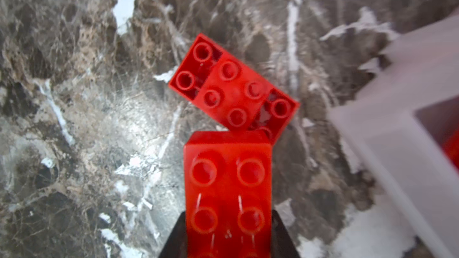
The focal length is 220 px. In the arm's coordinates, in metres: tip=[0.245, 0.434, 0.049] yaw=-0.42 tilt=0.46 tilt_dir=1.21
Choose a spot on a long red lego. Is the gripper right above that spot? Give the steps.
Long red lego: pixel (228, 201)
Going straight down, the gripper lands at: (226, 223)
Gap right in the picture ≈ 0.001 m
Gap up in the picture ≈ 0.018 m
Picture right, in the arm's axes = (cos(yaw), sin(yaw)) = (cos(-0.42), sin(-0.42)) = (0.913, -0.408)
Picture up, in the arm's axes = (-sin(yaw), cos(yaw)) = (0.408, 0.913)
Move = gap right * picture right + gap up * picture up = 0.001 * (0.913, -0.408) + 0.018 * (0.408, 0.913) = (0.008, 0.016) m
Target = tip + move = (0.245, 0.434) + (0.008, 0.016) = (0.253, 0.450) m
Distance to move = sqrt(0.008^2 + 0.016^2) = 0.018 m
Lined up (within 0.02 m)? 0.018 < 0.02, so yes
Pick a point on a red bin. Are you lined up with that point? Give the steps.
Red bin: pixel (385, 121)
Going straight down, the gripper lands at: (226, 223)
Gap right in the picture ≈ 0.064 m
Gap up in the picture ≈ 0.044 m
Picture right, in the arm's axes = (cos(yaw), sin(yaw)) = (cos(-0.42), sin(-0.42)) = (0.913, -0.408)
Picture up, in the arm's axes = (-sin(yaw), cos(yaw)) = (0.408, 0.913)
Move = gap right * picture right + gap up * picture up = 0.064 * (0.913, -0.408) + 0.044 * (0.408, 0.913) = (0.076, 0.014) m
Target = tip + move = (0.245, 0.434) + (0.076, 0.014) = (0.321, 0.448) m
Distance to move = sqrt(0.076^2 + 0.014^2) = 0.077 m
Lined up (within 0.02 m)? 0.077 >= 0.02, so no
